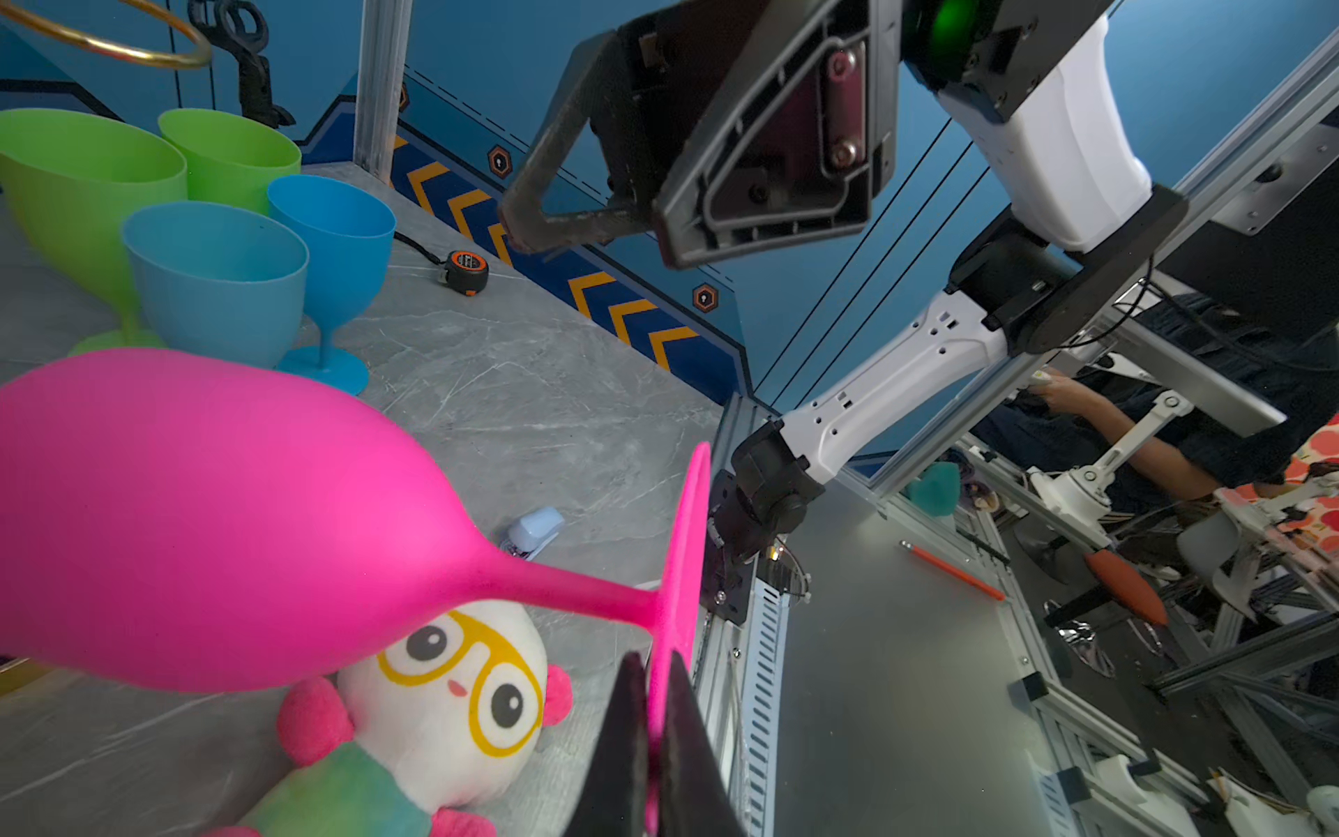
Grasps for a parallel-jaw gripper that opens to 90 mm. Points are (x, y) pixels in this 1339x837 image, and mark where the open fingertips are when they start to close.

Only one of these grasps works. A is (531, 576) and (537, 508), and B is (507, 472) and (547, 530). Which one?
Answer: A

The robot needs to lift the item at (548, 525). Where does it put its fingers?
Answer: [[510, 518], [550, 565]]

